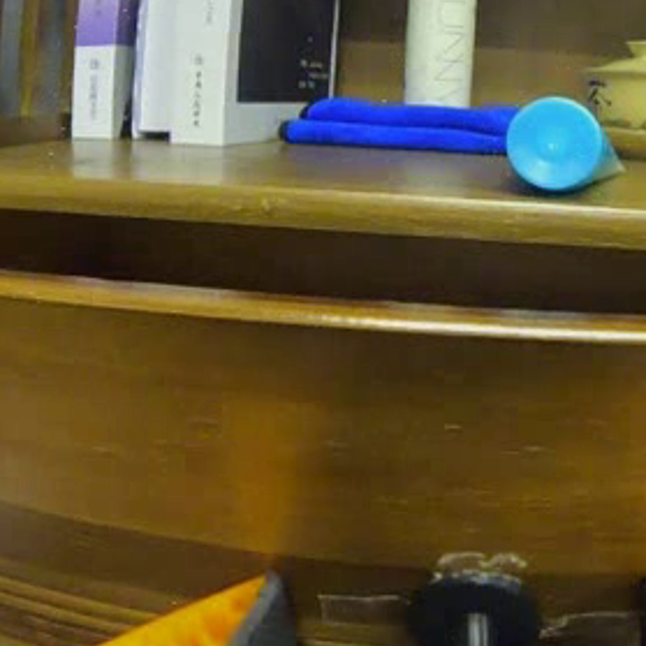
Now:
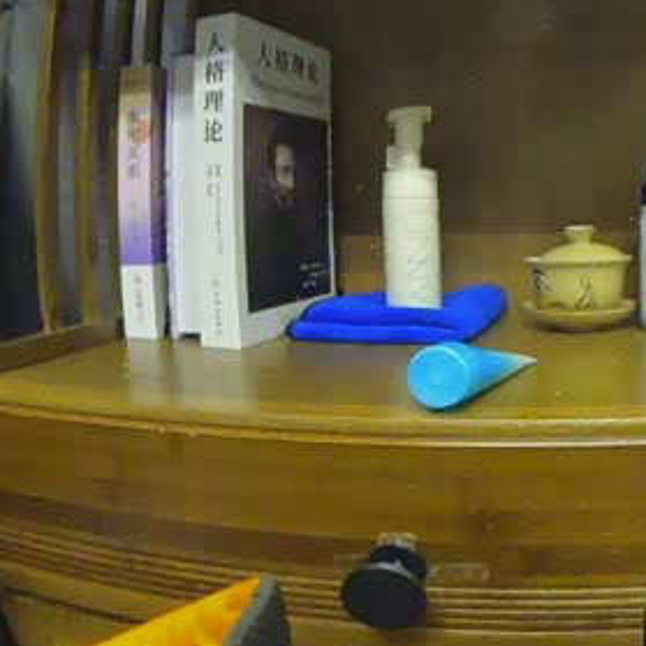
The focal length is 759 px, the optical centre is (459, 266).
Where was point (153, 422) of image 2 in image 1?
[110, 204]
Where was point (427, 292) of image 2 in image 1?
[457, 97]
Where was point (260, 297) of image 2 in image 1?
[251, 87]
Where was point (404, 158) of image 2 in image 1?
out of view
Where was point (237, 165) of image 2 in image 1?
out of view
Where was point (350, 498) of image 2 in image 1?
hidden
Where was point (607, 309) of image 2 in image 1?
out of view
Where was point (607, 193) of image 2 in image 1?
out of view
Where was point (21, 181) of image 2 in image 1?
out of view
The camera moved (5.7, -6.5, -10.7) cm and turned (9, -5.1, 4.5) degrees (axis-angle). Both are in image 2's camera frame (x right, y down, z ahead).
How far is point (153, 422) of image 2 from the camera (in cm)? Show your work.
Match in image 1: (110, 204)
Lens distortion: too large to triangulate
Depth by eye ≈ 33.9 cm
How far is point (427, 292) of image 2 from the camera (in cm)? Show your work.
Match in image 1: (457, 97)
Lens distortion: too large to triangulate
Depth by eye ≈ 58.0 cm
